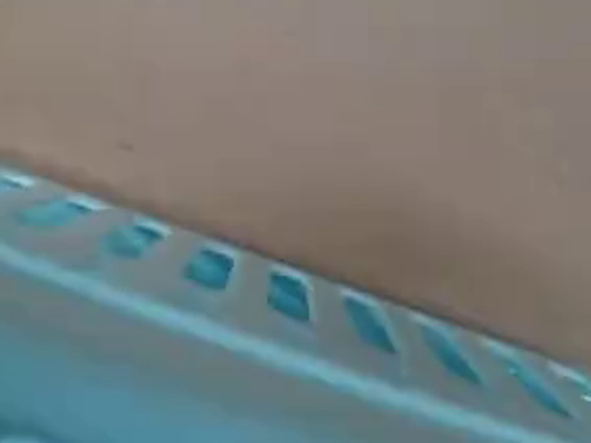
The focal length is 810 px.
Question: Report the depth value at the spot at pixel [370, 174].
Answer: about 20.2 centimetres

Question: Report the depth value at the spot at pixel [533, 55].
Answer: about 19.7 centimetres

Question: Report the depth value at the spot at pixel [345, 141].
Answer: about 20.1 centimetres

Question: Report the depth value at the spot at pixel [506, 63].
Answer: about 19.7 centimetres

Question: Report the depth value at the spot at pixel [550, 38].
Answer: about 19.6 centimetres

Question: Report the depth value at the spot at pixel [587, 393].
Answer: about 20.2 centimetres

